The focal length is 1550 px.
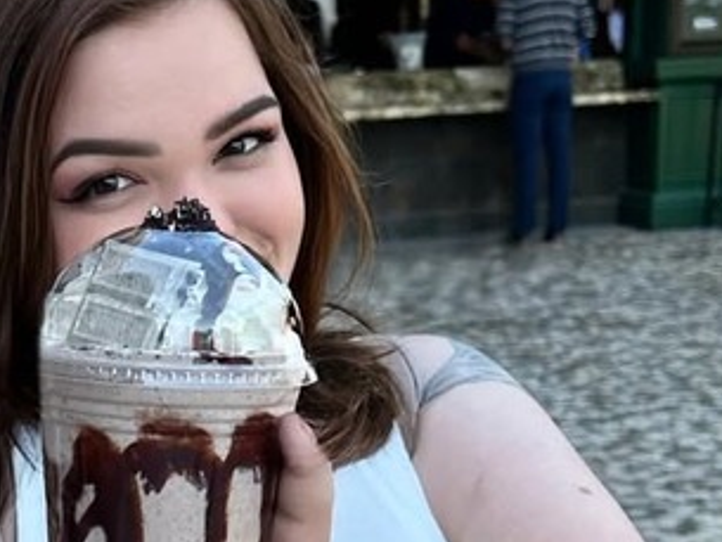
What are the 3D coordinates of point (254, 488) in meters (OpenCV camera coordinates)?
(-0.06, 0.12, 0.83)

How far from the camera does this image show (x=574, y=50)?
381 inches

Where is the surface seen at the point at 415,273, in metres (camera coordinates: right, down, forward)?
(0.30, 0.02, 8.89)

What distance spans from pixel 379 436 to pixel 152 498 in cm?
44

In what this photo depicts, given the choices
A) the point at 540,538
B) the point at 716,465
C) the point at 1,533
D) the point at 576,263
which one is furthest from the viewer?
the point at 576,263

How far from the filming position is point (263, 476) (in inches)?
33.1

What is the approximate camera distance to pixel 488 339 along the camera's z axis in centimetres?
700

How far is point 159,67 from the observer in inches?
42.2

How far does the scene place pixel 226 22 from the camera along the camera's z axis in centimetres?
113

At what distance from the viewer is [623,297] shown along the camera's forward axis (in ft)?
26.6

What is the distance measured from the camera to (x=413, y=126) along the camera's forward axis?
1008cm

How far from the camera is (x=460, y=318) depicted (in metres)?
7.52

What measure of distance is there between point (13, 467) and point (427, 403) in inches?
15.9

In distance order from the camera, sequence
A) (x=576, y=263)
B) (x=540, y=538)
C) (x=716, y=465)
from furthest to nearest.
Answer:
(x=576, y=263) → (x=716, y=465) → (x=540, y=538)

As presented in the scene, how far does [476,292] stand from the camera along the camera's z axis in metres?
8.25

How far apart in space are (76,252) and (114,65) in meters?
0.13

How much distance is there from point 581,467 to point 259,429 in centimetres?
50

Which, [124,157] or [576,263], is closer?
[124,157]

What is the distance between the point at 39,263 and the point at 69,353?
0.25 m

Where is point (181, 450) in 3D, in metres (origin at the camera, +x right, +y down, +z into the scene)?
(-0.09, 0.09, 0.81)

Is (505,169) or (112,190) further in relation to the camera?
(505,169)

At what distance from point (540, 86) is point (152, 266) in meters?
8.98

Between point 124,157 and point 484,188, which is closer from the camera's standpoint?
point 124,157
